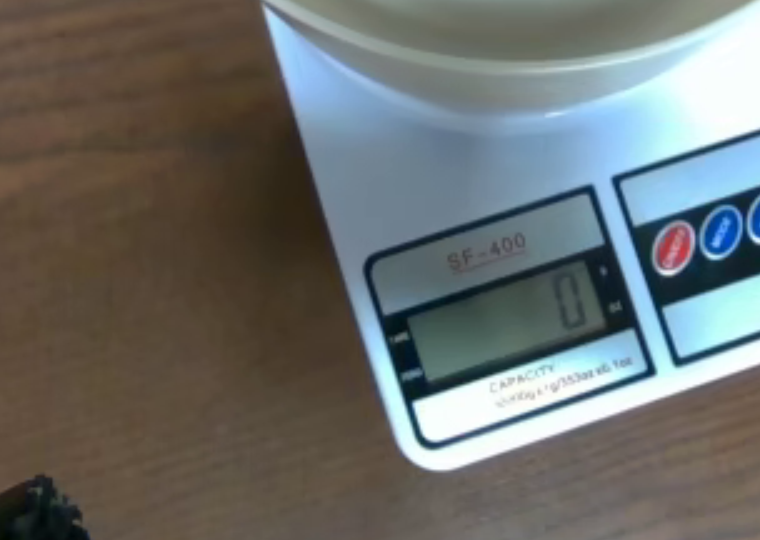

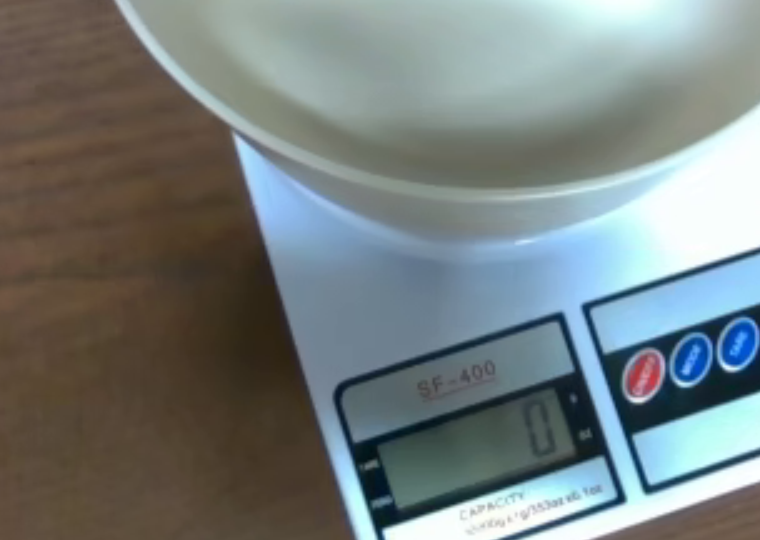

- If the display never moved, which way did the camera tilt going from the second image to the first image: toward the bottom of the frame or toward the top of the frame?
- Toward the bottom of the frame.
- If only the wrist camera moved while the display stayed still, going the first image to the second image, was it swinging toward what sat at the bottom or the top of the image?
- The top.
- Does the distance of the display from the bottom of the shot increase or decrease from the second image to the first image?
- Increase.
